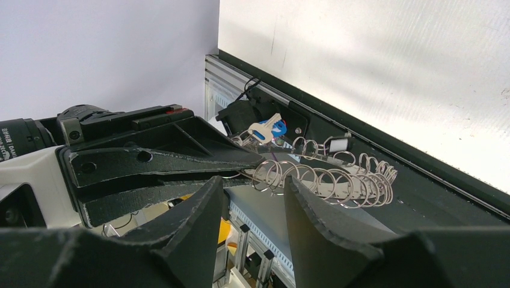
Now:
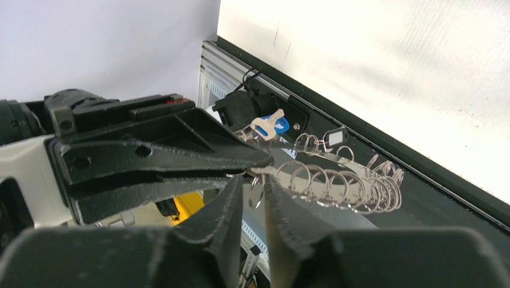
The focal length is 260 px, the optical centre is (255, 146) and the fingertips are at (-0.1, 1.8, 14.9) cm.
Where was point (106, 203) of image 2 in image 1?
[111, 205]
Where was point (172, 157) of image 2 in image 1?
[170, 161]
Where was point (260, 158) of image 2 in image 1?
[252, 159]
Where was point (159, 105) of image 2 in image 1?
[159, 115]
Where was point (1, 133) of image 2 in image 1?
[18, 147]
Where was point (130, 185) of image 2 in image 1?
[133, 189]
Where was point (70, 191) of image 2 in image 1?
[78, 195]
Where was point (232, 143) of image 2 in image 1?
[227, 147]
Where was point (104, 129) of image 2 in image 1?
[109, 138]
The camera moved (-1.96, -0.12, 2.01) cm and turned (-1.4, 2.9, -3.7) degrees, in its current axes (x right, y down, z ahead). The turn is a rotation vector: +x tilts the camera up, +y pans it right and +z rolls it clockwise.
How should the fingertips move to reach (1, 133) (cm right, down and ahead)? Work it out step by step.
Same point in image 1: (18, 147)
Lens distortion: small
Without the rotation = (18, 147) rotated by (1.4, -2.9, 3.7) degrees = (-7, 124)
Parallax in y = 124 - 133 = -9 px, too small to triangulate
Estimated depth ≈ 17.9 cm
Right of the camera ≈ -17.7 cm
Down from the camera ≈ -0.9 cm
From the fingertips = (right, down, depth) - fingertips = (-17.7, -0.9, 17.9) - (-0.1, 1.8, 14.9) = (-17.6, -2.7, 3.0) cm
Would closing now pinch that exact spot? no
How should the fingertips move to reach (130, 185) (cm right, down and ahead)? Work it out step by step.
Same point in image 1: (133, 189)
Lens distortion: small, but the shift is too small to rely on once the turn is undone
Estimated depth ≈ 15.7 cm
Right of the camera = (x - centre x) * depth / focal length = (130 - 255) * 15.7 / 260 = -7.5 cm
Down from the camera = (y - centre y) * depth / focal length = (185 - 146) * 15.7 / 260 = 2.4 cm
From the fingertips = (right, down, depth) - fingertips = (-7.5, 2.4, 15.7) - (-0.1, 1.8, 14.9) = (-7.4, 0.6, 0.8) cm
Would closing now pinch that exact spot? no
